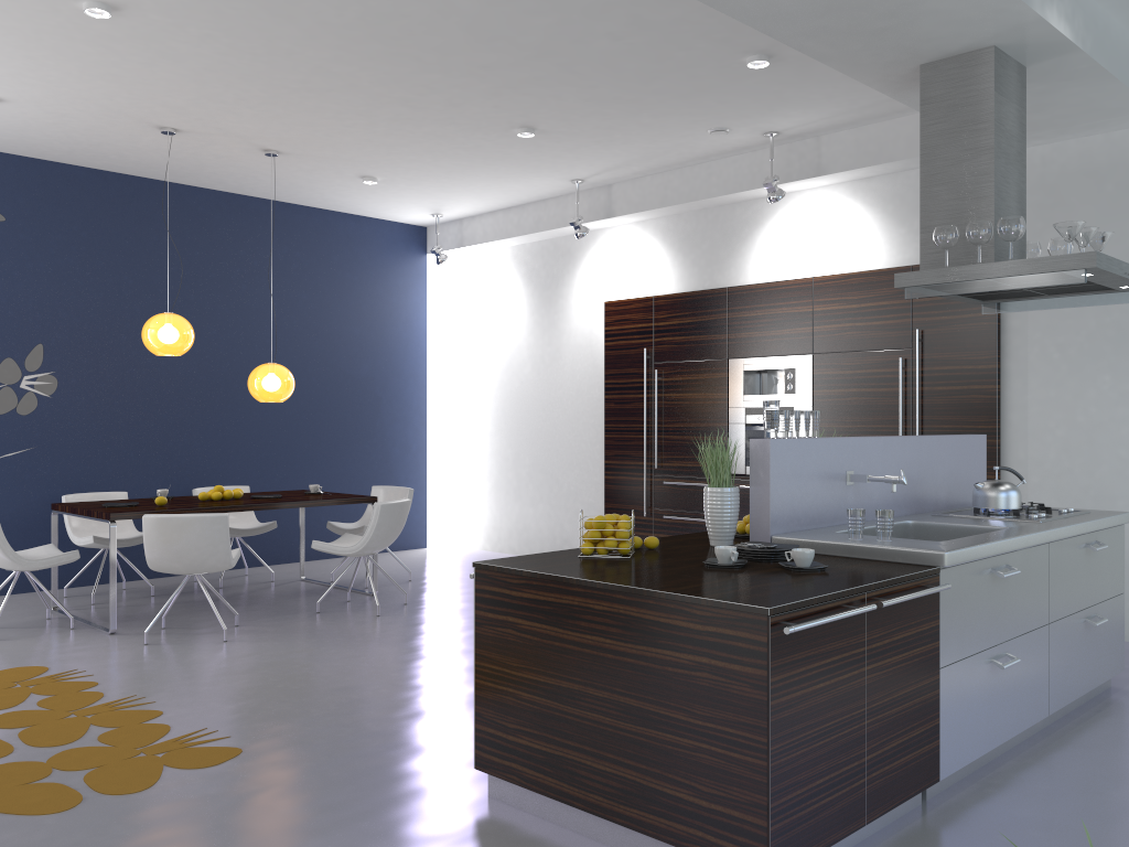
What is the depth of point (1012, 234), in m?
4.487
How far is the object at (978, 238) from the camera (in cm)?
465.4
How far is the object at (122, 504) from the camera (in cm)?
683.8
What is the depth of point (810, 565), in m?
3.400
